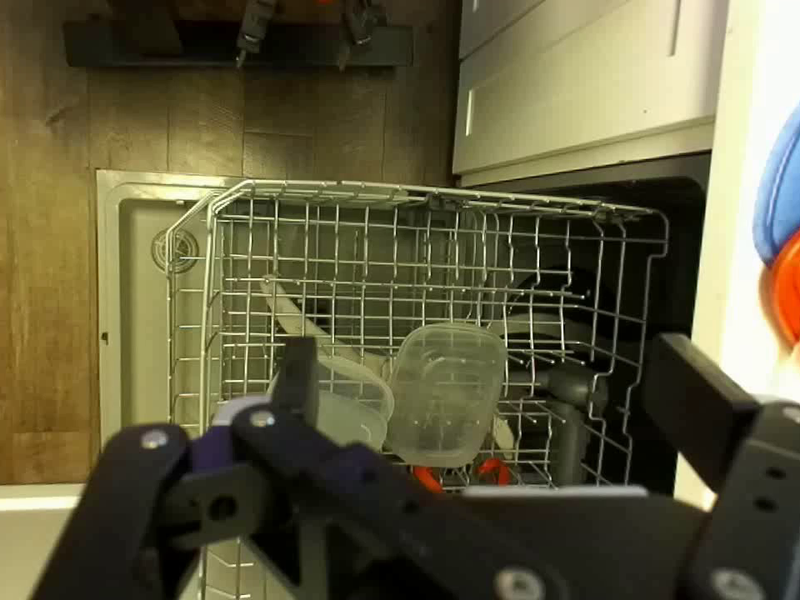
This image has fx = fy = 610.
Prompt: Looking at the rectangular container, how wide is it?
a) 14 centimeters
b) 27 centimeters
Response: a

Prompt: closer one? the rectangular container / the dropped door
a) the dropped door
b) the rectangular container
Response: b

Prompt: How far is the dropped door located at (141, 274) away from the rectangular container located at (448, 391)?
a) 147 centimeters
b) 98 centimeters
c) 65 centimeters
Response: c

